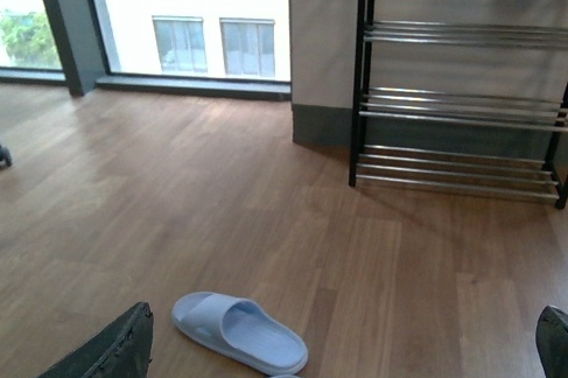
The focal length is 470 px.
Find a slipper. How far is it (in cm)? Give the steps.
Location: (232, 326)
Edge pixels: (230, 356), (254, 302)
Span in the image = √((254 − 230)² + (356 − 302)²) = 59 px
Physical span ≈ 9.0 cm
Distance = focal length × physical span / span in the image = 470 × 9.0 / 59 = 71.7 cm
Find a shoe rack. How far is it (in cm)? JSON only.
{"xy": [520, 179], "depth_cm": 119.9}
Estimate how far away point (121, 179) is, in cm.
119.5
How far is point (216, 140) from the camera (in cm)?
139.7
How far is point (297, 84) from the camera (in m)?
1.260
